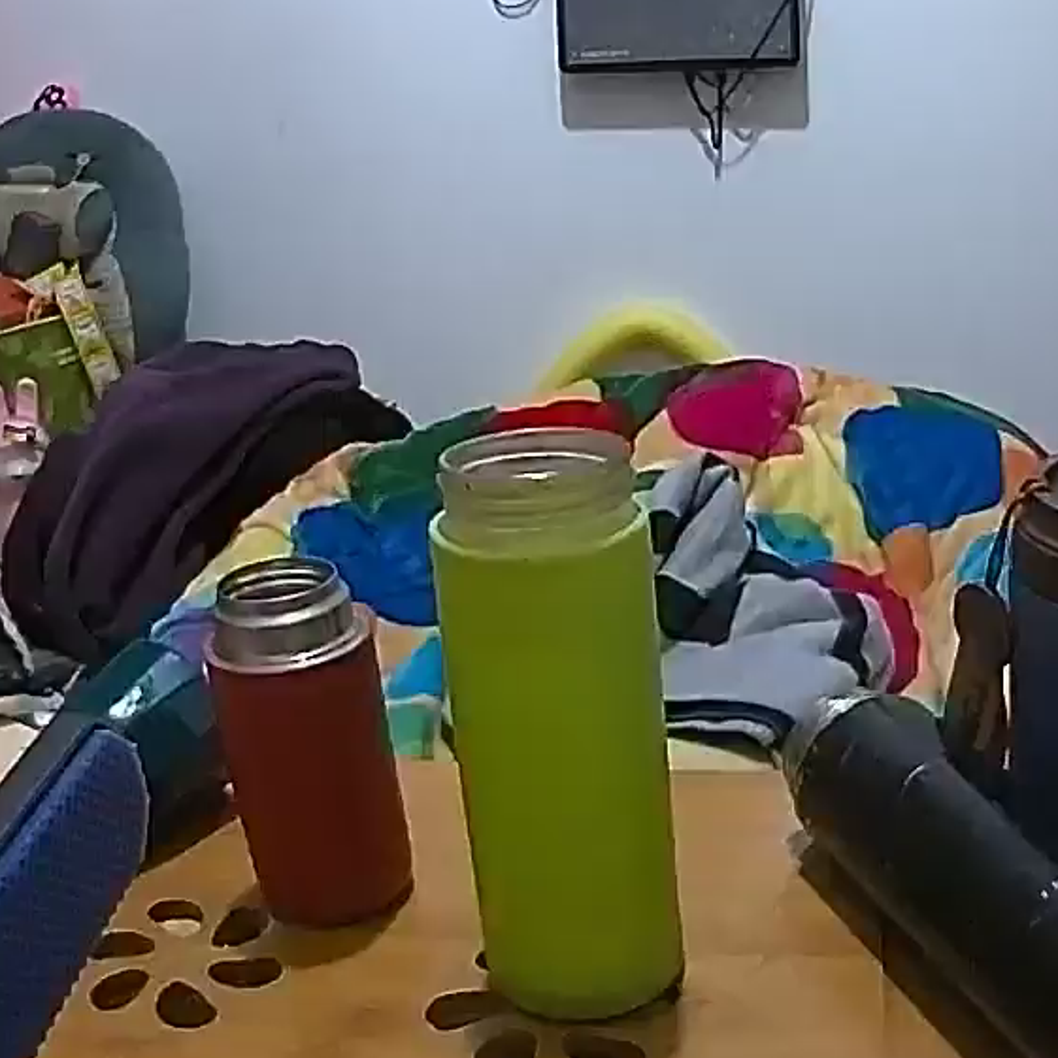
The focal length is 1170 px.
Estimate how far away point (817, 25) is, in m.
1.898
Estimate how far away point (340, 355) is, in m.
1.338
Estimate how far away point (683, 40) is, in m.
1.873
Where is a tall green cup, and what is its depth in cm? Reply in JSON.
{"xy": [542, 547], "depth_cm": 30.5}
